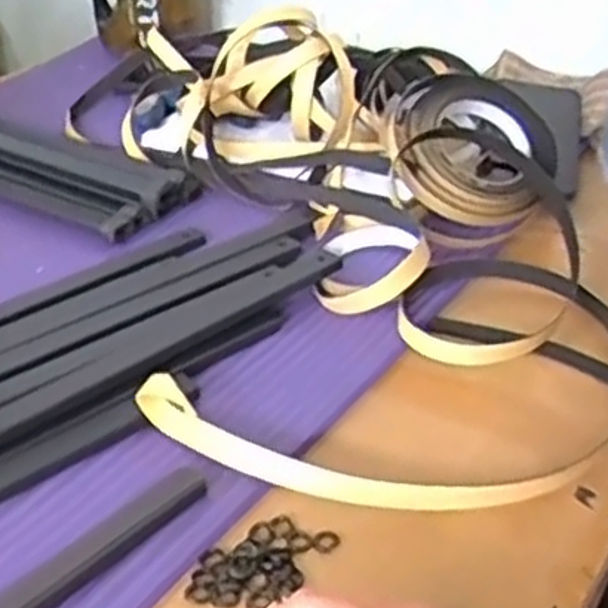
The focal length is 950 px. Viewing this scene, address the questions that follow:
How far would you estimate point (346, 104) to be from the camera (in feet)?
2.609

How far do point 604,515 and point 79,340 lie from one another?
326 millimetres

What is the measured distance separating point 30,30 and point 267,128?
0.643 metres

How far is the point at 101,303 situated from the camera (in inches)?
25.50

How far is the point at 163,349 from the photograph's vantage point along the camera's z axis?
59.2 centimetres

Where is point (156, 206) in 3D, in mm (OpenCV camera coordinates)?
(-121, -80, 776)

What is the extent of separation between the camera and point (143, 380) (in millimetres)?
554

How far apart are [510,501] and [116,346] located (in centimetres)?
25.1

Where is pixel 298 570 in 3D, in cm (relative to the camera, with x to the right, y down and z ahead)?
(-0.3, 12.6, 46.1)

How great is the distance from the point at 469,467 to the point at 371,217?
0.816 ft

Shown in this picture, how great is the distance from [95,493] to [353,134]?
1.357ft

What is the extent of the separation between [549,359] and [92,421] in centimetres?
28.1

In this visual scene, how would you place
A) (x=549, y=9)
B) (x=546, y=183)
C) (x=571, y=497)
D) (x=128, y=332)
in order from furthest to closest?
(x=549, y=9)
(x=546, y=183)
(x=128, y=332)
(x=571, y=497)

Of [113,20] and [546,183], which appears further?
[113,20]

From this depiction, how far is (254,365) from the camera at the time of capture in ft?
1.958

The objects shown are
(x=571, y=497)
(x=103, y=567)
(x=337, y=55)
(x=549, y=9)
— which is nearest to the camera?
(x=103, y=567)

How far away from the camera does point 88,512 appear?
47.6cm

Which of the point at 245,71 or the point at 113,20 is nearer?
the point at 245,71

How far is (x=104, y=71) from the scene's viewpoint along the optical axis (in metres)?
1.058

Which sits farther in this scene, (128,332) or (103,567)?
(128,332)

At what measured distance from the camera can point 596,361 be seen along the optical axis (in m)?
0.607

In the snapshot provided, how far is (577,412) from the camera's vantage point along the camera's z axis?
0.571m

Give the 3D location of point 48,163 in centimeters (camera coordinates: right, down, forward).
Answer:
(-23.2, -12.7, 84.9)
